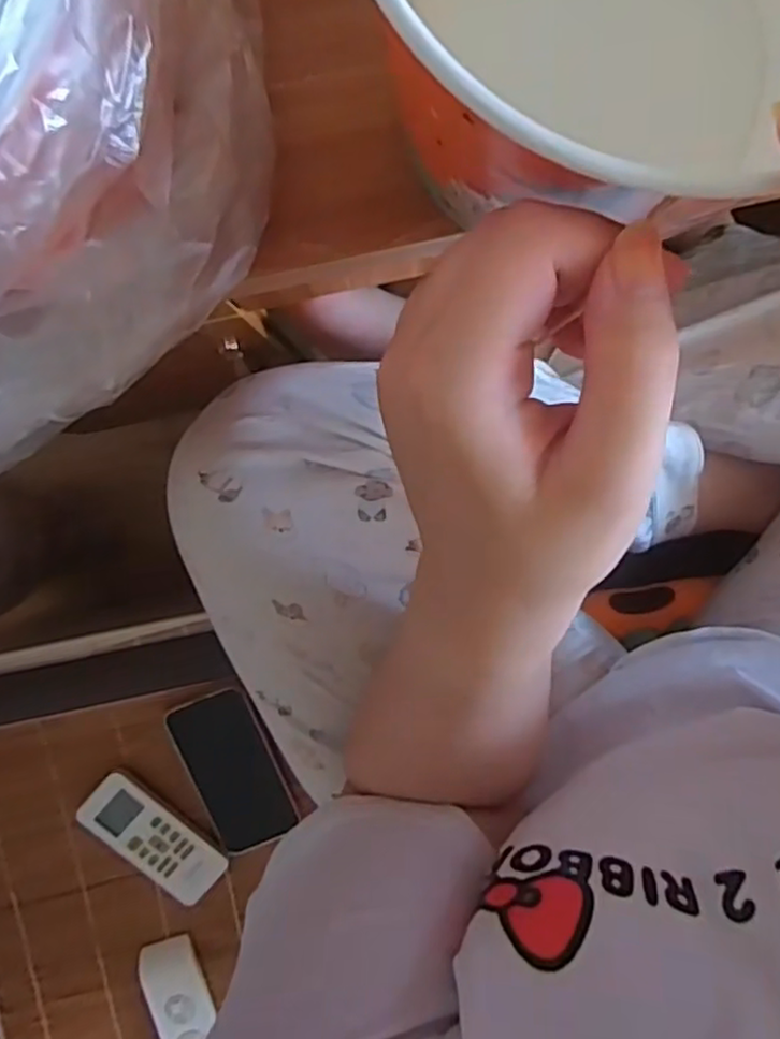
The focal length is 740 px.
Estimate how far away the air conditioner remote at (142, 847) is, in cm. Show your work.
Opposite edges: (93, 790), (211, 888)
True size ~ 13.3 cm
Size in the image = sqrt((211 - 93)**2 + (888 - 790)**2) = 153 px
Depth = focal length * true size / size in the image = 740 * 13.3 / 153 = 64.3 cm
